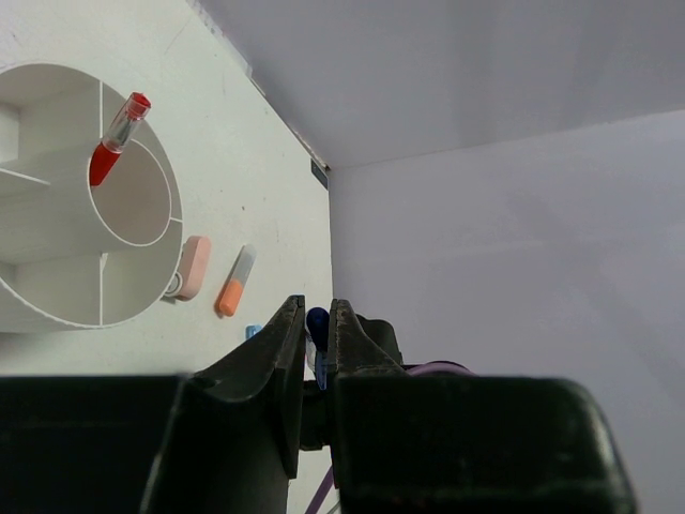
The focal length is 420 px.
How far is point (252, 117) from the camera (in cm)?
64.9
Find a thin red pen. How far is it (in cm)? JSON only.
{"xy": [118, 134], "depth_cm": 20.0}
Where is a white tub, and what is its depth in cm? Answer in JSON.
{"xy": [43, 230], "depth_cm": 22.1}
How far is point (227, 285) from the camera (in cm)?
52.4
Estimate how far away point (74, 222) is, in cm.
21.3
